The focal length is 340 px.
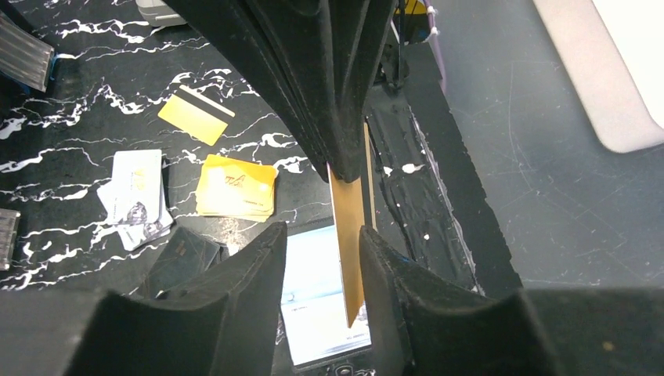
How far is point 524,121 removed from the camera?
47.4cm

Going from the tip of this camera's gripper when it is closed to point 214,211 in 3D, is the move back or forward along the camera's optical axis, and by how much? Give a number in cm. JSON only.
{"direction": "forward", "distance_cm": 24.8}

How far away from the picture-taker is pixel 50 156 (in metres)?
0.41

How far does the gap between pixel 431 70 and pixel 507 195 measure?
203mm

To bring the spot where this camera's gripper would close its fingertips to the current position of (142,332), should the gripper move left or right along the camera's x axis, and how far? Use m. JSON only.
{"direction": "left", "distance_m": 0.019}

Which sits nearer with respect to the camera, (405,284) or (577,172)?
(405,284)

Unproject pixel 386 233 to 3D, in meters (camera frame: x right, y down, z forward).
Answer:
(0.075, 0.052, 0.422)

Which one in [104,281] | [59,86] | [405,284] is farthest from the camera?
[59,86]

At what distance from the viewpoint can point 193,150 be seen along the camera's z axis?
428 mm

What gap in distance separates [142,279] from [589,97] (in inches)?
24.80

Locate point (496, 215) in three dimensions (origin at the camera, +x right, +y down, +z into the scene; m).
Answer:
(0.219, 0.031, 0.432)

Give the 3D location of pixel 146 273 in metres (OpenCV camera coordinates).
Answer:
(-0.205, 0.095, 0.386)

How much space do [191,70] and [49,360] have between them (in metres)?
0.49

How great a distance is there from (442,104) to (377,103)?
3.55 inches

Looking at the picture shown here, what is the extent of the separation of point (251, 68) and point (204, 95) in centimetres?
38.9

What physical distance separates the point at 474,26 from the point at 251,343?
1.886ft

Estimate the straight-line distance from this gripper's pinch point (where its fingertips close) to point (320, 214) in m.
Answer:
0.27

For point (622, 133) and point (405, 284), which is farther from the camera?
point (622, 133)

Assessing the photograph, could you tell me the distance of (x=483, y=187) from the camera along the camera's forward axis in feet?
1.45

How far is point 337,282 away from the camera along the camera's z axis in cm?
38.9

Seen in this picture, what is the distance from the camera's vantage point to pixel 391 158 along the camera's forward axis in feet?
1.47

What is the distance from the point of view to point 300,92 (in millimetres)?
102

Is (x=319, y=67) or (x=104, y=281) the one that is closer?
(x=319, y=67)

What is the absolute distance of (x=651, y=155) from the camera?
476 millimetres

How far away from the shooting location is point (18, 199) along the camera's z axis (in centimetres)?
39.7

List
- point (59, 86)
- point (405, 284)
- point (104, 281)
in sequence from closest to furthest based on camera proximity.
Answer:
point (405, 284) → point (104, 281) → point (59, 86)

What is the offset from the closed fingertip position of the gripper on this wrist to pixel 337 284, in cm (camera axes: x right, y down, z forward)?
(1.6, 8.9, 23.8)
